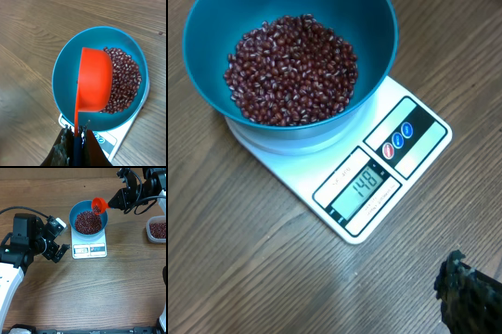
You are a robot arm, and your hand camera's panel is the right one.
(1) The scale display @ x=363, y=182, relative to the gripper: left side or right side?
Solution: right
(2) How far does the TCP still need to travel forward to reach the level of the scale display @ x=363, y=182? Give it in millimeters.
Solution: 174mm
